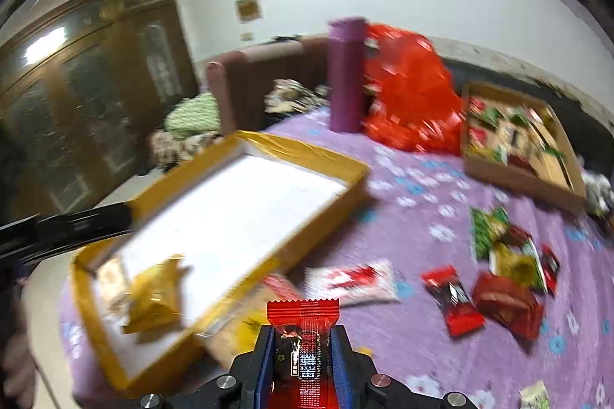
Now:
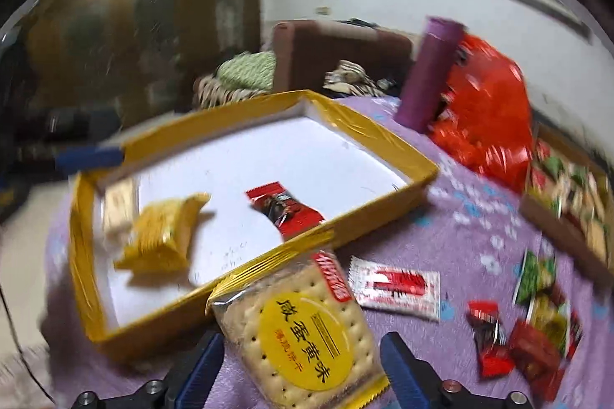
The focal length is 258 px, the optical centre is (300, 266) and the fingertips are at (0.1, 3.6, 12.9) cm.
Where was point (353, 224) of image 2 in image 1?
[297, 244]
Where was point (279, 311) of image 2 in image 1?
[249, 330]
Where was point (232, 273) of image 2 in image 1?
[210, 311]
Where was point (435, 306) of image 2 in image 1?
[392, 289]
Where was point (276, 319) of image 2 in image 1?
[247, 336]
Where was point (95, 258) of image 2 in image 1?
[104, 329]
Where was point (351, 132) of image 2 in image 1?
[288, 157]
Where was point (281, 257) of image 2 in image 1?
[242, 289]
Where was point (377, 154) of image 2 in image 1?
[315, 169]
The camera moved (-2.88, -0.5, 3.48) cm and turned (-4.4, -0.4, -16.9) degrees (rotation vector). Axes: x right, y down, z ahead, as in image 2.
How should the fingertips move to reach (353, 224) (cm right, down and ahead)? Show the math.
Match in image 1: (297, 244)
Lens distortion: small
With the camera's turn undone = (297, 244) rotated by (4.4, 0.4, 16.9) degrees = (308, 225)
Parallax in x = 308 - 353 = -45 px
Pixels from centre = 308 - 300 = 8 px
Depth = (focal length × move right - pixels from centre × move ahead) / parallax = (258 × (-2.88) - 8 × 3.48) / (-45) = (-743.04 - 27.84) / (-45) = -770.88 / (-45) = 17.1 cm
Right of the camera = (x - centre x) × depth / focal length = (353 - 300) × 17.1 / 258 = 3.5 cm
Down from the camera = (y - centre y) × depth / focal length = (224 - 266) × 17.1 / 258 = -2.8 cm
Offset = (right, down, depth) - fingertips = (3.5, -2.8, 17.1) - (0.1, 3.6, 12.9) = (3.4, -6.4, 4.2) cm
Would the fingertips close on that exact spot? no
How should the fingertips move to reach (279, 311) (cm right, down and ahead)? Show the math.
Match in image 1: (249, 330)
Lens distortion: too large to triangulate
Depth by eye ≈ 12.2 cm
Right of the camera = (x - centre x) × depth / focal length = (279 - 300) × 12.2 / 258 = -1.0 cm
Down from the camera = (y - centre y) × depth / focal length = (311 - 266) × 12.2 / 258 = 2.1 cm
Offset = (right, down, depth) - fingertips = (-1.0, 2.1, 12.2) - (0.1, 3.6, 12.9) = (-1.1, -1.5, -0.7) cm
Would the fingertips close on that exact spot? maybe
